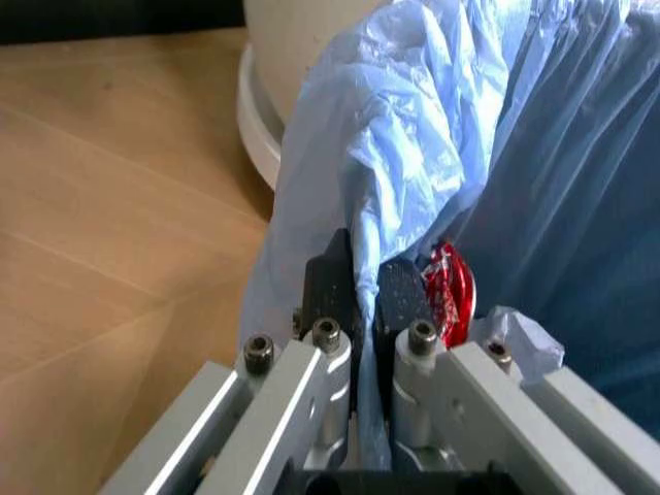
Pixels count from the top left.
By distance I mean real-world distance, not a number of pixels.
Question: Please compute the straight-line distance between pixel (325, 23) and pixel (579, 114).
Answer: I get 222 mm.

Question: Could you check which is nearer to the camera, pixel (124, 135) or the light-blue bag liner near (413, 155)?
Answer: The light-blue bag liner near (413, 155) is closest.

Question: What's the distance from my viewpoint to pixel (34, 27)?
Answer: That's 546 mm.

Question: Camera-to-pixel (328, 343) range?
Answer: The depth is 88 mm.

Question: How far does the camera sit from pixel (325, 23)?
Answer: It's roughly 317 mm from the lens.

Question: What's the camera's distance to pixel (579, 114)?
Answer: Looks like 185 mm.

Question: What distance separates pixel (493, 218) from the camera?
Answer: 232 mm, roughly.

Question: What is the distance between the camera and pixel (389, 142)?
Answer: Close to 111 mm.

